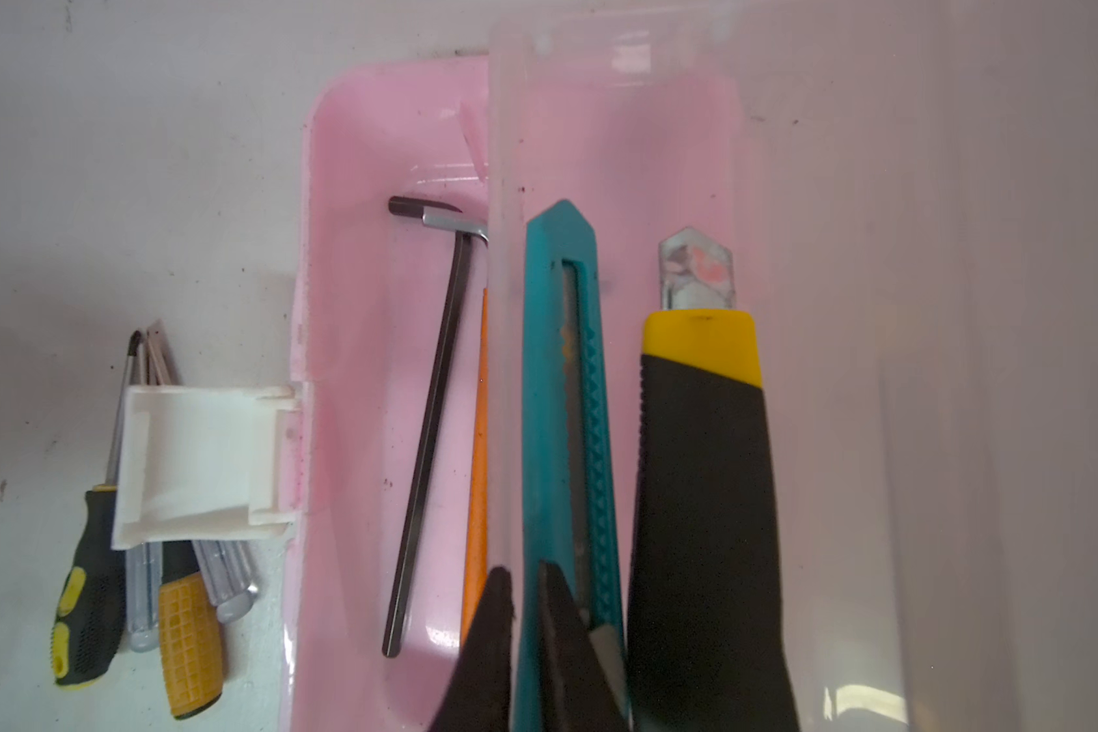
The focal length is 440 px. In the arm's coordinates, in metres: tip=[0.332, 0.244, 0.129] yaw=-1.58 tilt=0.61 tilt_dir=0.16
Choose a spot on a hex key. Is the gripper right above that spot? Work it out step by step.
Hex key: pixel (431, 425)
Going straight down, the gripper lands at: (541, 487)
Error right in the image ~ -0.051 m
Error up in the image ~ 0.028 m
Image right, in the arm's axes = (cos(yaw), sin(yaw)) = (cos(-1.58), sin(-1.58)) = (-0.009, -1.000)
Image up, in the arm's axes = (-sin(yaw), cos(yaw)) = (1.000, -0.009)
Move = error right * image right + error up * image up = -0.051 * (-0.009, -1.000) + 0.028 * (1.000, -0.009) = (0.028, 0.051) m
Goal = tip + move = (0.332, 0.244) + (0.028, 0.051) = (0.360, 0.295) m
Length of the move = sqrt(0.028**2 + 0.051**2) = 0.058 m
Lined up (within 0.02 m)? 0.058 >= 0.02, so no
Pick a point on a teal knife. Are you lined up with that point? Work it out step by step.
Teal knife: pixel (571, 356)
Going straight down, the gripper lands at: (541, 487)
Error right in the image ~ 0.014 m
Error up in the image ~ 0.048 m
Image right, in the arm's axes = (cos(yaw), sin(yaw)) = (cos(-1.58), sin(-1.58)) = (-0.009, -1.000)
Image up, in the arm's axes = (-sin(yaw), cos(yaw)) = (1.000, -0.009)
Move = error right * image right + error up * image up = 0.014 * (-0.009, -1.000) + 0.048 * (1.000, -0.009) = (0.048, -0.014) m
Goal = tip + move = (0.332, 0.244) + (0.048, -0.014) = (0.380, 0.230) m
Length of the move = sqrt(0.048**2 + (-0.014)**2) = 0.050 m
Lined up (within 0.02 m)? 0.050 >= 0.02, so no
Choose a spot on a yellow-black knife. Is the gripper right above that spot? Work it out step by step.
Yellow-black knife: pixel (701, 459)
Going straight down, the gripper lands at: (541, 487)
Error right in the image ~ 0.045 m
Error up in the image ~ 0.024 m
Image right, in the arm's axes = (cos(yaw), sin(yaw)) = (cos(-1.58), sin(-1.58)) = (-0.009, -1.000)
Image up, in the arm's axes = (-sin(yaw), cos(yaw)) = (1.000, -0.009)
Move = error right * image right + error up * image up = 0.045 * (-0.009, -1.000) + 0.024 * (1.000, -0.009) = (0.024, -0.045) m
Goal = tip + move = (0.332, 0.244) + (0.024, -0.045) = (0.356, 0.199) m
Length of the move = sqrt(0.024**2 + (-0.045)**2) = 0.051 m
Lined up (within 0.02 m)? 0.051 >= 0.02, so no
